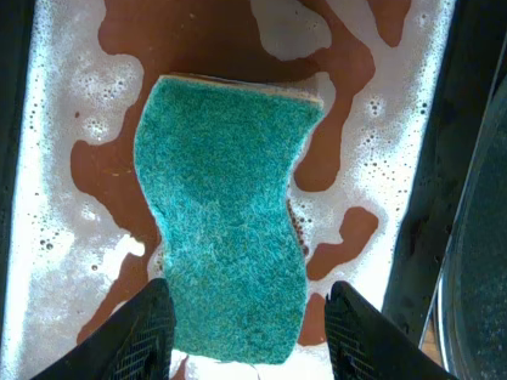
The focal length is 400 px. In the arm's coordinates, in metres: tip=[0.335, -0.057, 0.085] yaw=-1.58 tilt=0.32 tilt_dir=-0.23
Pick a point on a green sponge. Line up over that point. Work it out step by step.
Green sponge: pixel (221, 210)
Spot straight below the gripper: (236, 223)
Offset right in the picture ≈ -0.006 m
Offset up in the picture ≈ 0.006 m
Picture right, in the arm's axes = (cos(yaw), sin(yaw)) = (cos(-1.58), sin(-1.58)) = (-0.009, -1.000)
Picture up, in the arm's axes = (-sin(yaw), cos(yaw)) = (1.000, -0.009)
Move = offset right * picture right + offset up * picture up = -0.006 * (-0.009, -1.000) + 0.006 * (1.000, -0.009) = (0.006, 0.006) m
Target = tip + move = (0.335, -0.057) + (0.006, 0.006) = (0.341, -0.051) m
Distance to move = sqrt(0.006^2 + 0.006^2) = 0.008 m
Lined up before moving (within 0.02 m)? 0.008 < 0.02, so yes
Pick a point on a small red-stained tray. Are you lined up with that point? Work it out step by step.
Small red-stained tray: pixel (3, 125)
Spot straight below the gripper: (236, 223)
Offset right in the picture ≈ -0.098 m
Offset up in the picture ≈ 0.038 m
Picture right, in the arm's axes = (cos(yaw), sin(yaw)) = (cos(-1.58), sin(-1.58)) = (-0.009, -1.000)
Picture up, in the arm's axes = (-sin(yaw), cos(yaw)) = (1.000, -0.009)
Move = offset right * picture right + offset up * picture up = -0.098 * (-0.009, -1.000) + 0.038 * (1.000, -0.009) = (0.039, 0.098) m
Target = tip + move = (0.335, -0.057) + (0.039, 0.098) = (0.374, 0.041) m
Distance to move = sqrt(0.039^2 + 0.098^2) = 0.105 m
Lined up (within 0.02 m)? 0.105 >= 0.02, so no
